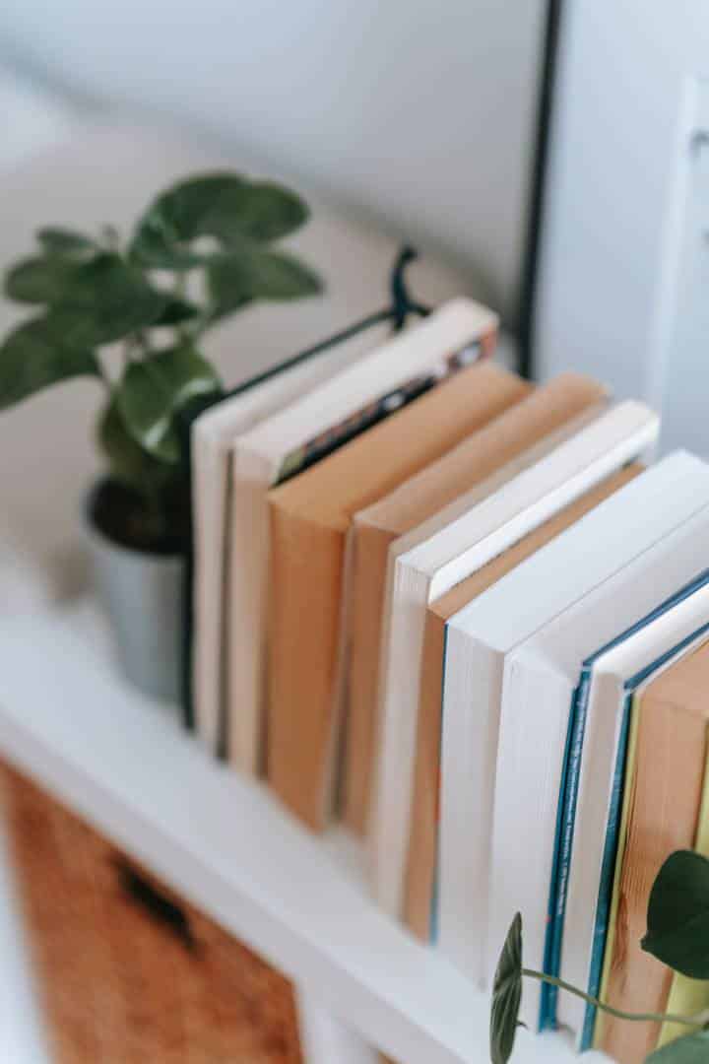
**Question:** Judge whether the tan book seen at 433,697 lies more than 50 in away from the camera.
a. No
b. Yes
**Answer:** a. No

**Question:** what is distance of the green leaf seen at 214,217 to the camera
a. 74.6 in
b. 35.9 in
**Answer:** b. 35.9 in

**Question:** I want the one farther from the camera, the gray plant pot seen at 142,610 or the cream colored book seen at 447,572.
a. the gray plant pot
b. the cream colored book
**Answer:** a. the gray plant pot

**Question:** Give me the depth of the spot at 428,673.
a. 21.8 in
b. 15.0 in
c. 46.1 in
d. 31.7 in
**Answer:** d. 31.7 in

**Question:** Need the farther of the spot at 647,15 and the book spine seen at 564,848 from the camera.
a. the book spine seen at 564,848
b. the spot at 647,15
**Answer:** b. the spot at 647,15

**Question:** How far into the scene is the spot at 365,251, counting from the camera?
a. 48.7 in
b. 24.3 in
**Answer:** a. 48.7 in

